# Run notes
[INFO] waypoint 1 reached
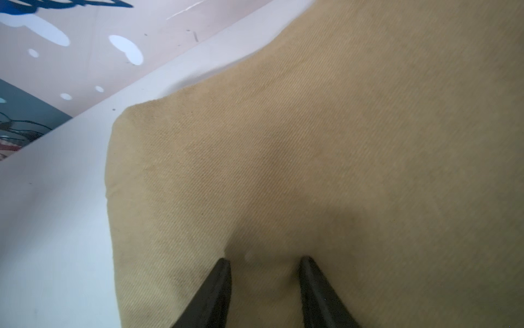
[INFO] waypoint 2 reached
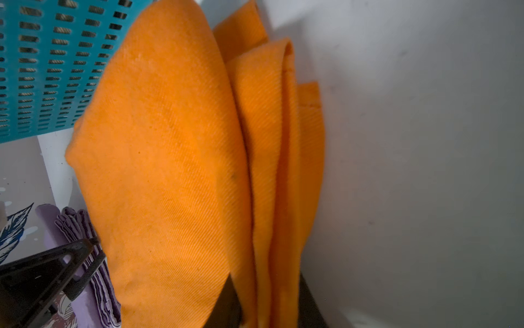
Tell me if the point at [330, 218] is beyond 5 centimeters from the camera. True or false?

true

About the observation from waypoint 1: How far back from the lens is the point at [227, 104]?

I'd say 11.9 centimeters.

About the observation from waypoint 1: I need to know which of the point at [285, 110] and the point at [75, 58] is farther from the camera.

That would be the point at [75, 58].

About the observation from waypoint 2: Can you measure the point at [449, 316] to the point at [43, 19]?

Just about 25.2 centimeters.

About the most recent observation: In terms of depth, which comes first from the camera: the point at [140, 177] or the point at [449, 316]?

I'd say the point at [449, 316].

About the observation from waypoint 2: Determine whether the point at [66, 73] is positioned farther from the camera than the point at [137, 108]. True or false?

true

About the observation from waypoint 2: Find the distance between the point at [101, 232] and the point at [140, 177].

About 11.0 centimeters.

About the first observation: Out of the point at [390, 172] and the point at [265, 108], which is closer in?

Pretty sure it's the point at [390, 172].

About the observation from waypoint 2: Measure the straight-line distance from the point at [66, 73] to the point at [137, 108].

Straight line: 12.2 centimeters.

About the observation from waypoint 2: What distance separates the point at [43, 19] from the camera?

Looks like 11.6 centimeters.

